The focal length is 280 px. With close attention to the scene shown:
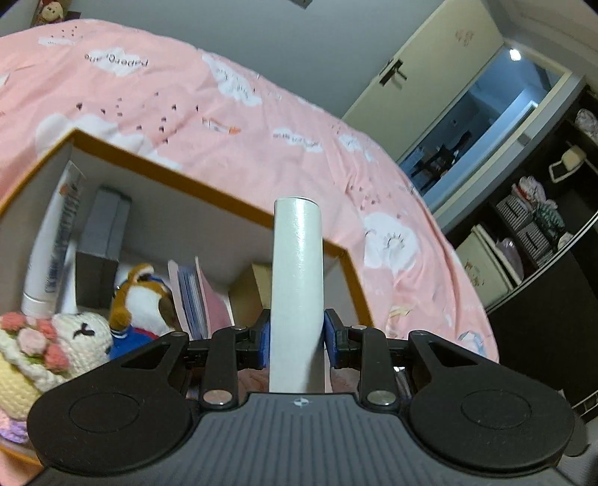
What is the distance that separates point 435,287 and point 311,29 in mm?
1893

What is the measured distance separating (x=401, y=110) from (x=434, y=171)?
256.5cm

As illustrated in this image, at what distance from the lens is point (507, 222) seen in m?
1.64

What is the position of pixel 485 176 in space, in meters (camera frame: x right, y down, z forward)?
(1.379, -0.547, 1.695)

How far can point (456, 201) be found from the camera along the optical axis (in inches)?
75.05

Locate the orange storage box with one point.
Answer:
(209, 186)

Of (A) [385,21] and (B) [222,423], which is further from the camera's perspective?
(A) [385,21]

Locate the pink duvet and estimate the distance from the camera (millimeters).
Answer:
(262, 123), 674 millimeters

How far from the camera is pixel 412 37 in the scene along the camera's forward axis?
59.55 inches

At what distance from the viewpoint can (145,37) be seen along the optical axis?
503mm

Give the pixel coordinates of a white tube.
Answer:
(49, 254)

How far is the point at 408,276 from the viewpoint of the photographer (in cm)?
50.7

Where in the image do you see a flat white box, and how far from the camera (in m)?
[296,283], 0.136 m

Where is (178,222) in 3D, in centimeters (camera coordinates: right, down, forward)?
(-10.9, -2.5, 23.1)

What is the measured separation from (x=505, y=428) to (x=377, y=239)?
1.674 ft

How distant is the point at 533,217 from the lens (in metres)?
1.52

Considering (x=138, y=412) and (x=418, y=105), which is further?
(x=418, y=105)

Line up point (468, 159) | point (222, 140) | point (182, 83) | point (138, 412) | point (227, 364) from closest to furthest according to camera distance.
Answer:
point (138, 412) → point (227, 364) → point (222, 140) → point (182, 83) → point (468, 159)

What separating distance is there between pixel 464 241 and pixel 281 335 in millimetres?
2216

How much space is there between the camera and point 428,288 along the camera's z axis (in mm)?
483

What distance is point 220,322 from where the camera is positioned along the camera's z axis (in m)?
0.19
